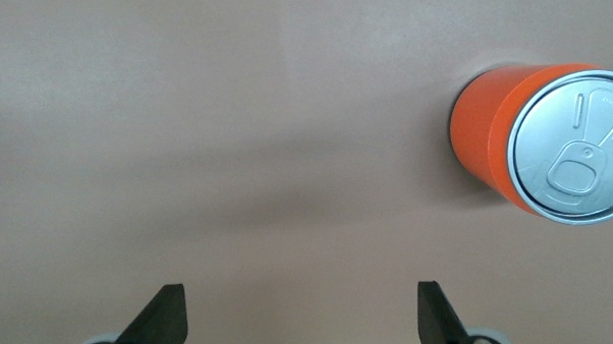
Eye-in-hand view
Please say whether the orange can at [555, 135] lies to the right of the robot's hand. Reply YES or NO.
YES
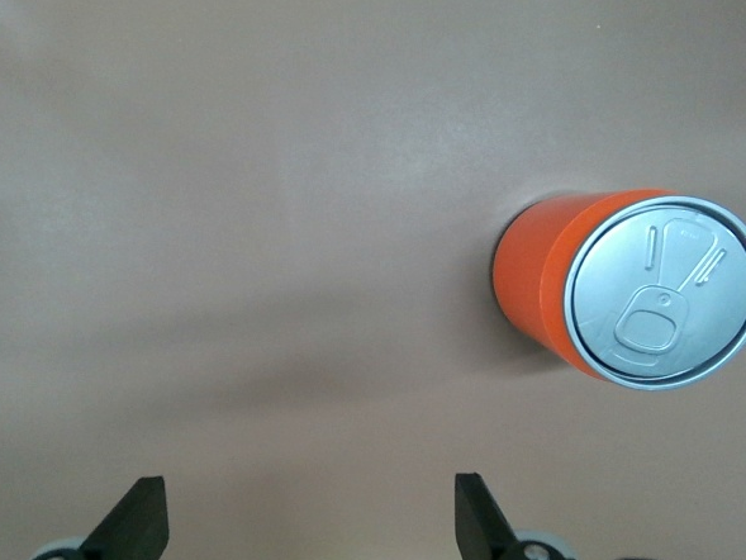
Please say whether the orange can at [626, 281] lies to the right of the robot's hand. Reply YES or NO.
YES
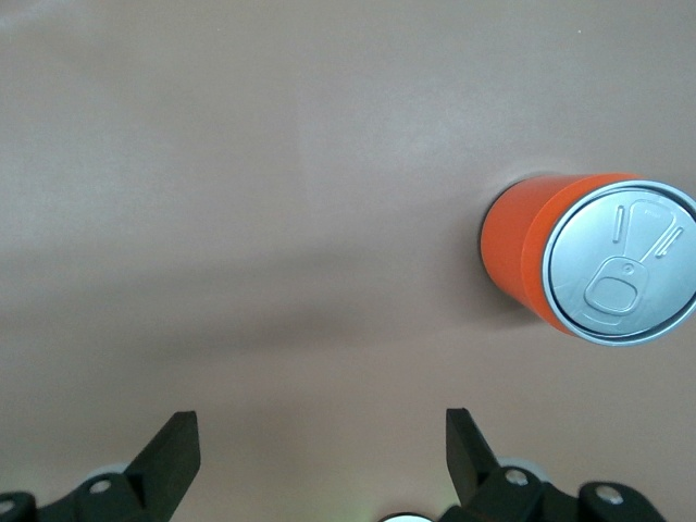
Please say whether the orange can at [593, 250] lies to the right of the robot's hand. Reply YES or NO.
YES
